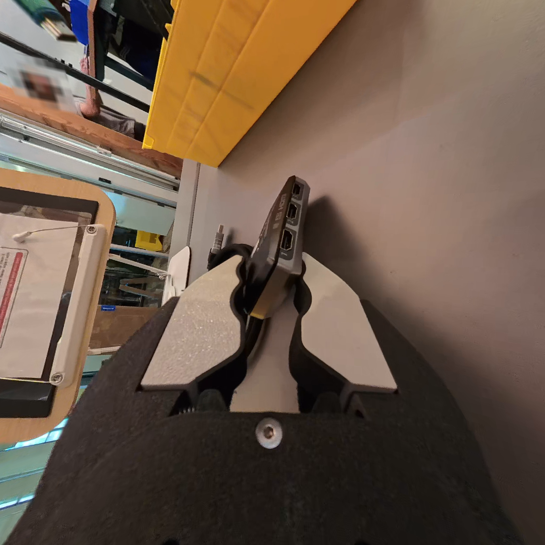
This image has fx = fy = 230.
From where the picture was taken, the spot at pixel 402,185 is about eleven centimetres away.
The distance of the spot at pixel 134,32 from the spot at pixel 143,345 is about three hundred thirty-six centimetres.
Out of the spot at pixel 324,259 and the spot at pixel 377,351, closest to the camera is the spot at pixel 377,351.
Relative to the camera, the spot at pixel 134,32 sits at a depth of two hundred seventeen centimetres.
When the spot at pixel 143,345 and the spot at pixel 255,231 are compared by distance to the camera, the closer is the spot at pixel 143,345.
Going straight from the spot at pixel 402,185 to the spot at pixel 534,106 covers five centimetres.
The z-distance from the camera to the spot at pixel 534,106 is eight centimetres.
